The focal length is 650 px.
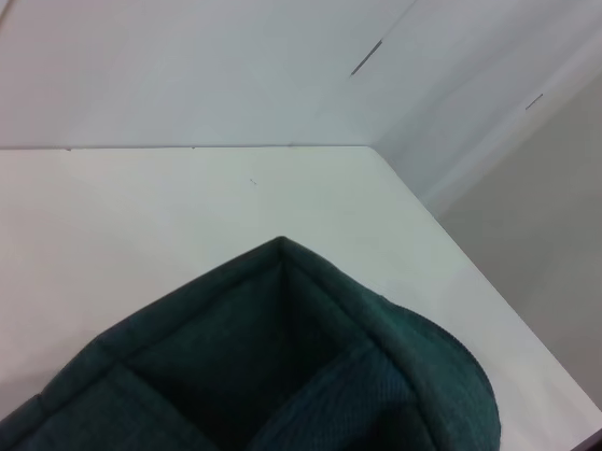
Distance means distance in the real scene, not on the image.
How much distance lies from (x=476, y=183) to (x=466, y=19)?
36.02 inches

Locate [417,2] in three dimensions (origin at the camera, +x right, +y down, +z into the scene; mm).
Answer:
(106, -204, 604)

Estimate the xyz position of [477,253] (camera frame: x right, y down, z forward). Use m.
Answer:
(0.431, 0.069, 1.604)

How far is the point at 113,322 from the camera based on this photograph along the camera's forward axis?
1.287 feet

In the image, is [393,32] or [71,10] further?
[393,32]

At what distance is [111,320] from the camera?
39.3 cm

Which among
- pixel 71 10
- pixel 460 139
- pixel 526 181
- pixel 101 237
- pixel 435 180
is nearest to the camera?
pixel 71 10

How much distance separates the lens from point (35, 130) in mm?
428

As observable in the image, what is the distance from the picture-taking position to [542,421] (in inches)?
26.94

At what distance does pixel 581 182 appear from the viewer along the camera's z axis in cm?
149.4

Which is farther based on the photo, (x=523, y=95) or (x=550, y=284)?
(x=550, y=284)

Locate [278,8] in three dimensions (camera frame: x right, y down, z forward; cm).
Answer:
(-1.6, -15.7, 47.6)

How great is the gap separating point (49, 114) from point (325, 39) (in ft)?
0.79

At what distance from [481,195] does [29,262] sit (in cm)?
134.2

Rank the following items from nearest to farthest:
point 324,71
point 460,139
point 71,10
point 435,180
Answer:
1. point 71,10
2. point 324,71
3. point 460,139
4. point 435,180

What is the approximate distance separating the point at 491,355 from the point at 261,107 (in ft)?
1.20

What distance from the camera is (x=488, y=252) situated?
5.224ft

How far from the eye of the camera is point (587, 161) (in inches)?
58.34

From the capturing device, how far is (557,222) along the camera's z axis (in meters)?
1.52

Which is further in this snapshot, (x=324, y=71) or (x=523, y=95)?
(x=523, y=95)

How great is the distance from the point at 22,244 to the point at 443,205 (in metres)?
1.30

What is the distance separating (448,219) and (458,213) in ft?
0.09

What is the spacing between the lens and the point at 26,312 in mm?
357
